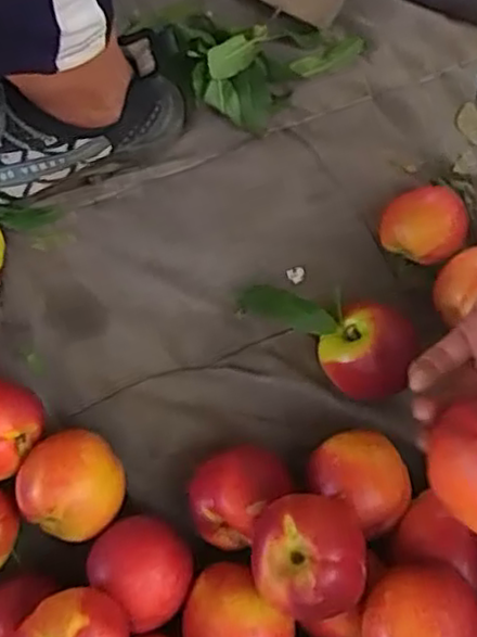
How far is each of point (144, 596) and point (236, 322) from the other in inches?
7.38

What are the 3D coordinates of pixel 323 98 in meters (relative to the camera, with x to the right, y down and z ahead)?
(0.067, -0.175, 0.560)

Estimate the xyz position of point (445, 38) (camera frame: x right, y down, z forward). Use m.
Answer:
(0.168, -0.228, 0.576)

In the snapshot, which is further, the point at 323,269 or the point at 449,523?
the point at 323,269

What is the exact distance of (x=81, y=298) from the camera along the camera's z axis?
20.92 inches

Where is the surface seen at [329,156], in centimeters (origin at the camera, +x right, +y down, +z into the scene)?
(6.9, -12.5, 55.1)

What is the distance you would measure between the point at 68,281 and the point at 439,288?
0.265 m

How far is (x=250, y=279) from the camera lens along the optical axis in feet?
1.747

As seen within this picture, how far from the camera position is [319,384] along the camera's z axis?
0.513m

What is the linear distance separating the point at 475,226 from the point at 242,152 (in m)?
0.182

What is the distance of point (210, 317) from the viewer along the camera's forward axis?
0.526 metres

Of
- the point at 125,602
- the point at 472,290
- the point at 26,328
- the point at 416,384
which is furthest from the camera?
the point at 26,328

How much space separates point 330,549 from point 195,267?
0.222m

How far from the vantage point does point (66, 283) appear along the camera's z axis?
0.533 m

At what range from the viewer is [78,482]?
448mm

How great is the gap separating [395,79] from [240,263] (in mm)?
197

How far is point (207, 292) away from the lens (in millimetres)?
529

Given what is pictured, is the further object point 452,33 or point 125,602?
point 452,33

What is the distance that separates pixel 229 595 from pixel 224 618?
0.041 ft

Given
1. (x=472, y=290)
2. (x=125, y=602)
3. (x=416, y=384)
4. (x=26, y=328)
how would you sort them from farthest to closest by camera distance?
(x=26, y=328) → (x=472, y=290) → (x=125, y=602) → (x=416, y=384)

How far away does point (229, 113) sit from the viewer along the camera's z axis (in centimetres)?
53.6

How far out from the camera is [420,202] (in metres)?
0.520

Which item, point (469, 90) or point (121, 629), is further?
point (469, 90)
